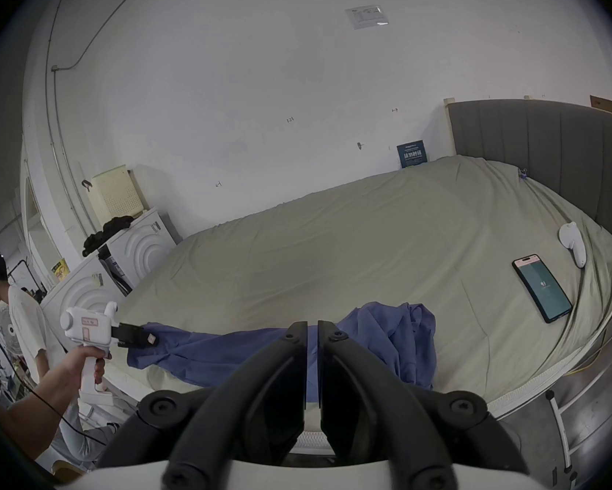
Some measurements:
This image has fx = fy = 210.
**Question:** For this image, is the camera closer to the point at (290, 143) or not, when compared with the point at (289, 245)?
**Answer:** no

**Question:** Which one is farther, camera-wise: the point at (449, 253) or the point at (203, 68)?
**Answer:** the point at (203, 68)

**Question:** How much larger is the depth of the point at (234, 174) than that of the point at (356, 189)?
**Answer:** 32.5 centimetres

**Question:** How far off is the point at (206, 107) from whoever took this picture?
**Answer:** 107.0 centimetres

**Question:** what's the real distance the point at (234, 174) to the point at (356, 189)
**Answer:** 82.8 centimetres

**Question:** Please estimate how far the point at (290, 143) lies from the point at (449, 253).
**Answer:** 107.4 centimetres

